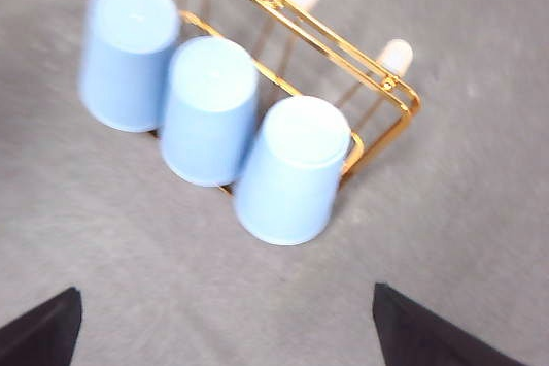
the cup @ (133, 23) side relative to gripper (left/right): left
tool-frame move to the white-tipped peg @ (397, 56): right by 5 inches, up by 2 inches, forward by 9 inches
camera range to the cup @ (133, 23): 12 inches
